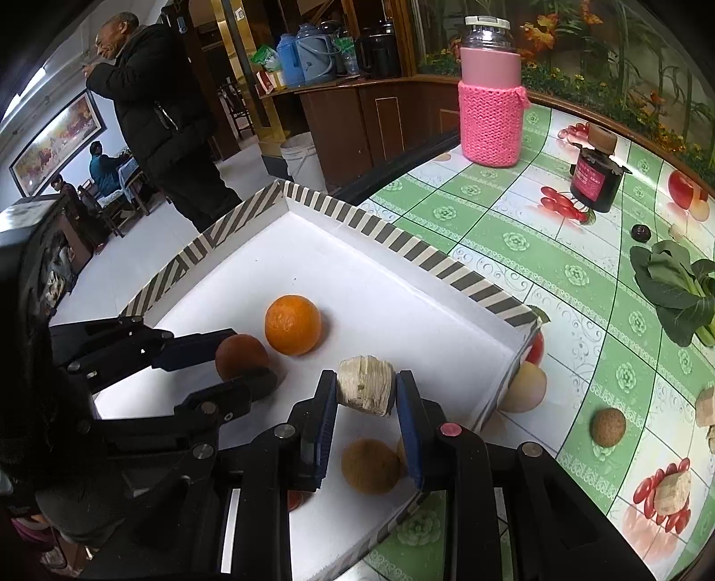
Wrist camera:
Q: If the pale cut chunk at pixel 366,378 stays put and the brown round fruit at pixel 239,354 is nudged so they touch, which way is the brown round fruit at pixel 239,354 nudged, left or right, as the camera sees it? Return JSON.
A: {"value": "right"}
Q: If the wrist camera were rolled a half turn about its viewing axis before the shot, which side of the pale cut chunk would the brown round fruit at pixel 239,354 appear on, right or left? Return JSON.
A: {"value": "right"}
